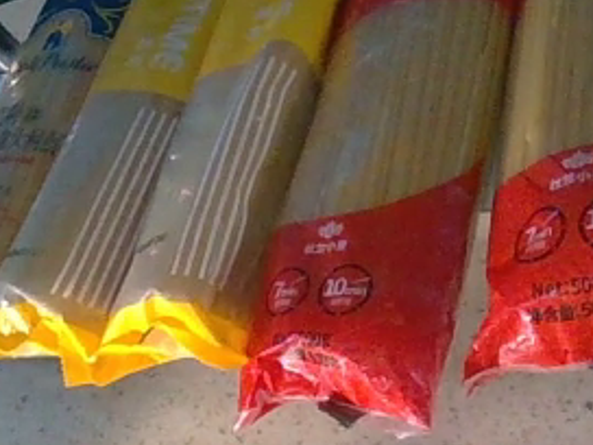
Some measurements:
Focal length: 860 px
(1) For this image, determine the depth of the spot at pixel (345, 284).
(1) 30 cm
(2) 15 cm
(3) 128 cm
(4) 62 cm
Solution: 1
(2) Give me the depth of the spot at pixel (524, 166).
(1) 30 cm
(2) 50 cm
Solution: 1
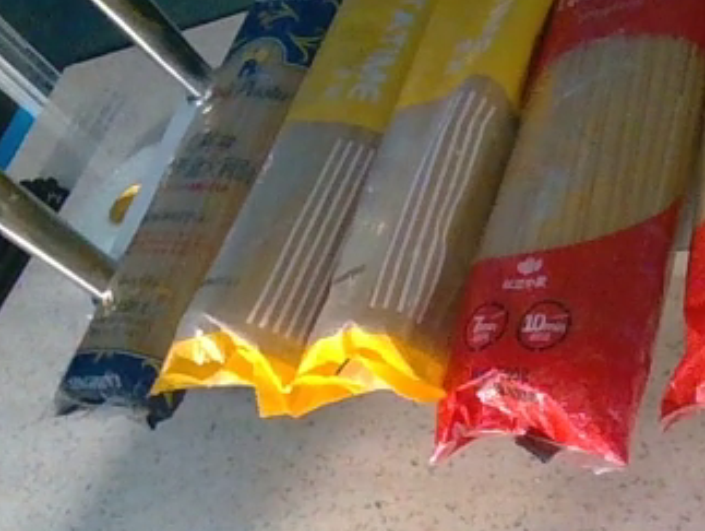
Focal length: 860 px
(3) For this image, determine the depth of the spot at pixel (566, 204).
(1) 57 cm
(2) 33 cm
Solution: 2
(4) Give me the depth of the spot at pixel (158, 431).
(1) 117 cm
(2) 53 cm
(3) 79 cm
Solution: 2
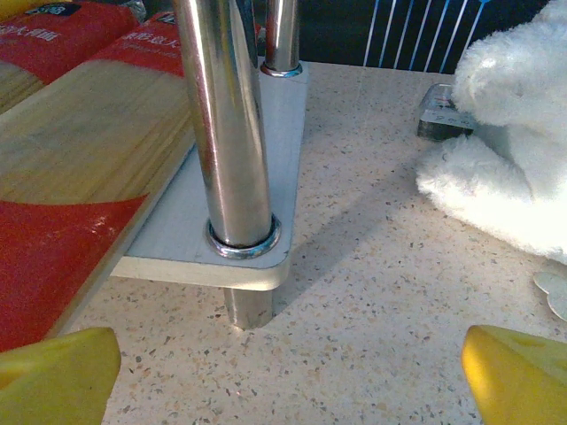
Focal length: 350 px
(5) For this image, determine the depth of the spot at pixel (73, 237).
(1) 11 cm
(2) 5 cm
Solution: 1
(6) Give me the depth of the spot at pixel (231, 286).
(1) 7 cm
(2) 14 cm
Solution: 2
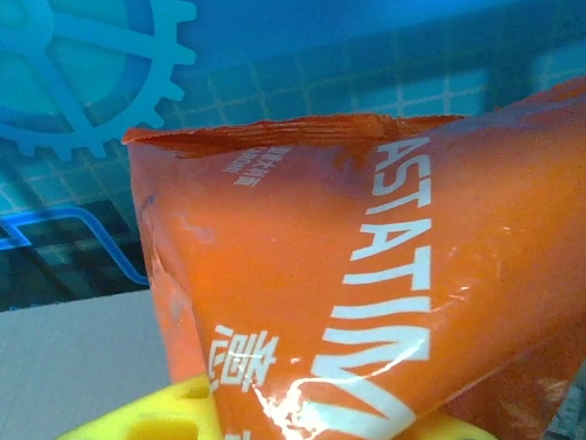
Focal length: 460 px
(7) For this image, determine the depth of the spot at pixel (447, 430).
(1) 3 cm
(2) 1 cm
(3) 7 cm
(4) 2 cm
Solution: 3
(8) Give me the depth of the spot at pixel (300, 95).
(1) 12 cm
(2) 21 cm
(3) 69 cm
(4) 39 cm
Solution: 4
